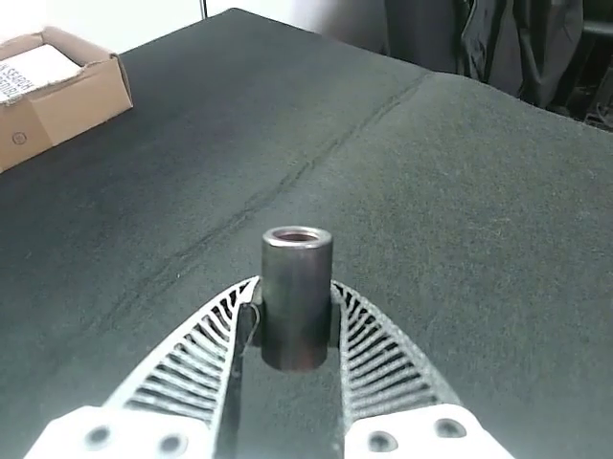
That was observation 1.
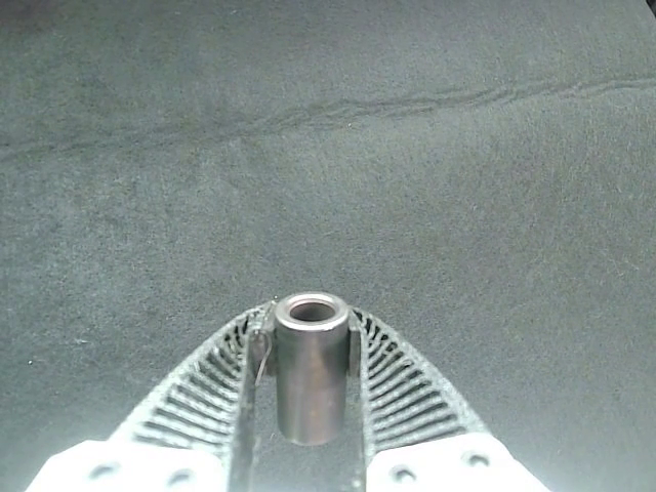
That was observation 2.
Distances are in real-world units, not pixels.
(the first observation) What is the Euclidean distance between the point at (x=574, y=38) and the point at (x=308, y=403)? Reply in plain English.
The straight-line distance between the point at (x=574, y=38) and the point at (x=308, y=403) is 915 millimetres.
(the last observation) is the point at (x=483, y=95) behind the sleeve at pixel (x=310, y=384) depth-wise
yes
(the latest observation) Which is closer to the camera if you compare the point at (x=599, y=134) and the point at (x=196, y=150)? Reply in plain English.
Comparing the point at (x=599, y=134) with the point at (x=196, y=150), the nearer to the camera is the point at (x=196, y=150).
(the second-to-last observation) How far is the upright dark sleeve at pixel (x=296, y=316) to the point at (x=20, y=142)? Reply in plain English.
The distance from the upright dark sleeve at pixel (x=296, y=316) to the point at (x=20, y=142) is 338 millimetres.
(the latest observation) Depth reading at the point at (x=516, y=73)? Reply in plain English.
The camera is separated from the point at (x=516, y=73) by 353 millimetres.
